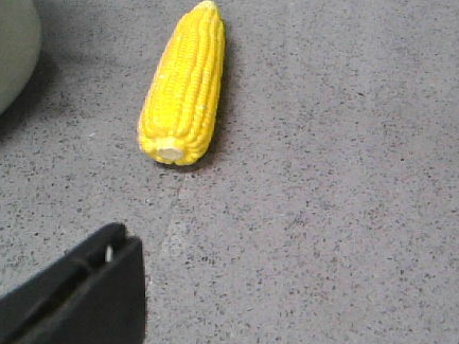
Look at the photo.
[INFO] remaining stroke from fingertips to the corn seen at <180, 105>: 0.237 m
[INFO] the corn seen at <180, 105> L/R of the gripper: Left
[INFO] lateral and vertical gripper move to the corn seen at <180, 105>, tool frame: 0.088 m to the left and 0.049 m down
